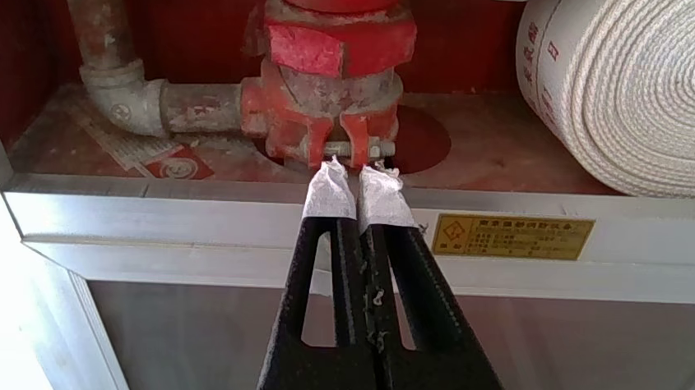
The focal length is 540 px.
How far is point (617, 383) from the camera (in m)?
0.420
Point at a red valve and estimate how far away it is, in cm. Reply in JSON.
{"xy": [338, 6], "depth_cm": 28.9}
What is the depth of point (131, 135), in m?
0.400
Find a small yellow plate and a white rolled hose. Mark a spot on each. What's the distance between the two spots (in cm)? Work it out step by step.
Small yellow plate: pixel (511, 236), depth: about 32.3 cm
White rolled hose: pixel (692, 54), depth: about 28.8 cm
Difference across the image: about 13.2 cm
Depth difference = 32.3 - 28.8 = 3.5 cm
Distance = sqrt(difference across the image^2 + depth difference^2) = sqrt(13.2^2 + 3.5^2) = 13.7 cm
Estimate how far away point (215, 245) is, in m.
0.341
